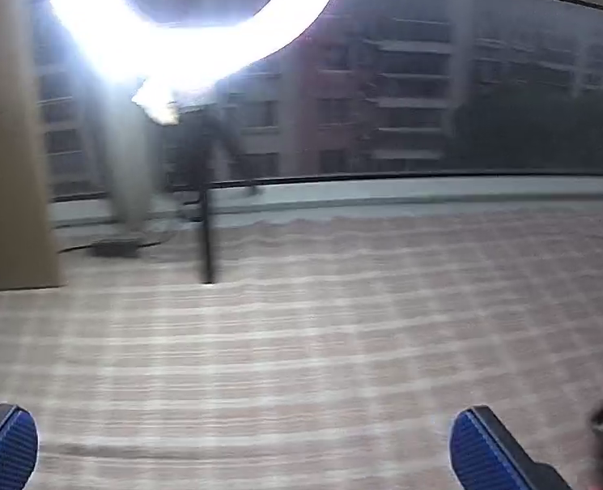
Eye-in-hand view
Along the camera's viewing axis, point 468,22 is 63.5cm out.
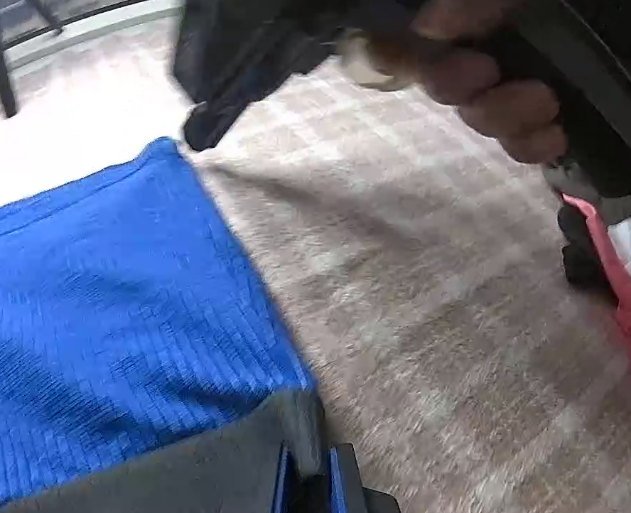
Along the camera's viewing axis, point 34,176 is 24.6cm out.
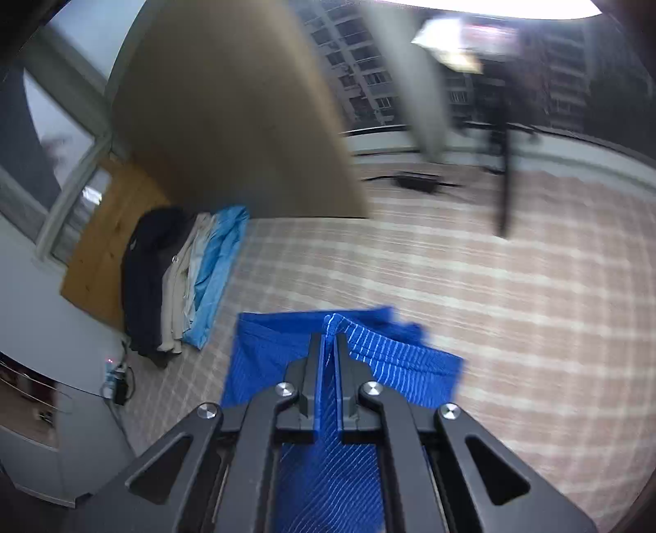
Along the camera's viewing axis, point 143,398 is 41.2cm out.
